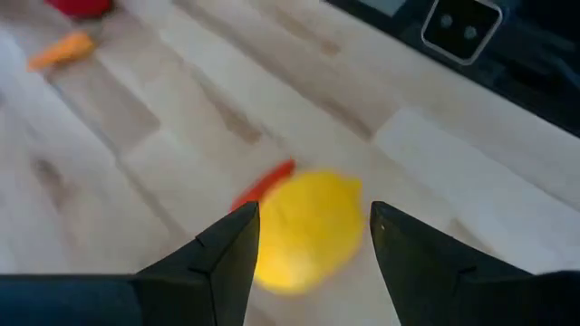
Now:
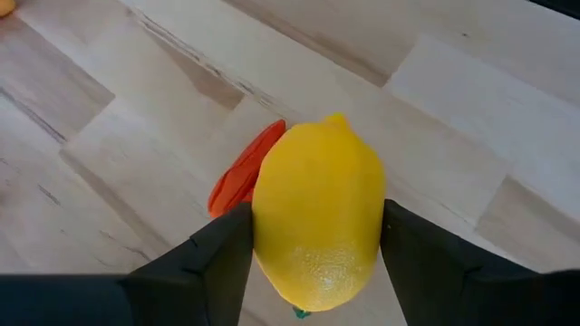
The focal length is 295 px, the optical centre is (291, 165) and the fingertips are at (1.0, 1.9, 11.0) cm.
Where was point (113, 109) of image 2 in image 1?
[161, 134]
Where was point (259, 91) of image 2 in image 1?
[274, 132]
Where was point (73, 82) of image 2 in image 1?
[131, 109]
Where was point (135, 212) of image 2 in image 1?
[170, 214]
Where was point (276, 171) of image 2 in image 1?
[285, 203]
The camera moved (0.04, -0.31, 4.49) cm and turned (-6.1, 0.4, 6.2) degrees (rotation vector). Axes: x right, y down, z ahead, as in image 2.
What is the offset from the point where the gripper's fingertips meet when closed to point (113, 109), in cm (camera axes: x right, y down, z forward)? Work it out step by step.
In image 1: (161, 134)
Lens distortion: small
With the camera's turn undone = (161, 134) rotated by (6.1, -0.4, -6.2) degrees = (152, 116)
Shift in x = 152 - 113 = 39 px
Pixels from centre = 152 - 291 = -139 px
Depth = (focal length * move right - pixels from centre * move ahead) / shift = (295 * 0.04 - (-139) * 4.49) / 39 = (11.8 - (-624.11)) / 39 = 635.91 / 39 = 16.3 cm
Right of the camera ~ -10.0 cm
Down from the camera ~ -3.2 cm
Offset = (right, down, depth) - fingertips = (-10.0, -3.2, 16.3) - (1.0, 1.9, 11.0) = (-11.0, -5.1, 5.3) cm
Is that point where the fingertips would close? no
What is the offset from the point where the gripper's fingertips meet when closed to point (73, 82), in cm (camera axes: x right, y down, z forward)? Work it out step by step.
In image 1: (131, 109)
Lens distortion: small
With the camera's turn undone = (131, 109) rotated by (6.1, -0.4, -6.2) degrees = (118, 94)
Shift in x = 118 - 73 = 45 px
Pixels from centre = 118 - 291 = -173 px
Depth = (focal length * move right - pixels from centre * move ahead) / shift = (295 * 0.04 - (-173) * 4.49) / 45 = (11.8 - (-776.77)) / 45 = 788.57 / 45 = 17.5 cm
Right of the camera ~ -13.1 cm
Down from the camera ~ -5.0 cm
Offset = (right, down, depth) - fingertips = (-13.1, -5.0, 17.5) - (1.0, 1.9, 11.0) = (-14.1, -6.9, 6.5) cm
Is that point where the fingertips would close? no
